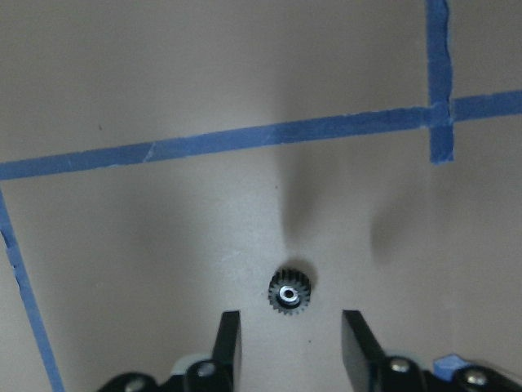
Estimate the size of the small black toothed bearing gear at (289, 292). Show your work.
Actual size ~ 2.5 cm
Opposite edges: (289, 269), (289, 314)
Size in the image = 314 - 269 = 45 px
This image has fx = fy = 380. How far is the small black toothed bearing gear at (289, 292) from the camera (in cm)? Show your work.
Distance from the camera = focal length * actual size / size in the image = 380 * 2.5 / 45 = 21.1 cm
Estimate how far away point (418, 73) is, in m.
0.163
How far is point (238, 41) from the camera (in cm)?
17.2
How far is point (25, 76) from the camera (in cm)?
19.6
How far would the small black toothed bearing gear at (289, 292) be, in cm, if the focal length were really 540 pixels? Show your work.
Distance from the camera = focal length * actual size / size in the image = 540 * 2.5 / 45 = 30.0 cm
